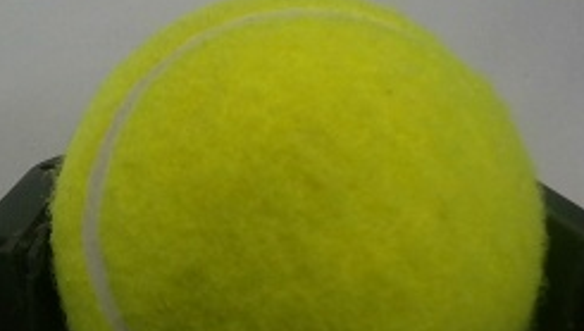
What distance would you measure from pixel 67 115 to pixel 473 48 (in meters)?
0.130

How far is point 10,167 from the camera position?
119 millimetres

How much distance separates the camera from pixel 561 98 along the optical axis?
0.183 meters

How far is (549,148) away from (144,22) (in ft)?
0.424

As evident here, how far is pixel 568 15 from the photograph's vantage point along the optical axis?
0.655 feet

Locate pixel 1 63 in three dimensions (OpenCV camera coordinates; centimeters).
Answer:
(-7.7, -2.7, 12.8)

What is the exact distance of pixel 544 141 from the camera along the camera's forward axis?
0.174 m

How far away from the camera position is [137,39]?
14.3 centimetres

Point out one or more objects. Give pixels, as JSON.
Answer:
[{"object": "tennis ball", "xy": [299, 225]}]

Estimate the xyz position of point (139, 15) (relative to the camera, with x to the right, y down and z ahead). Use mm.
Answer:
(-44, -44, 146)

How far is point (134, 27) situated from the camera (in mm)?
144

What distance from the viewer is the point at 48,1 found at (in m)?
0.139

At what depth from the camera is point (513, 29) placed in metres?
0.189
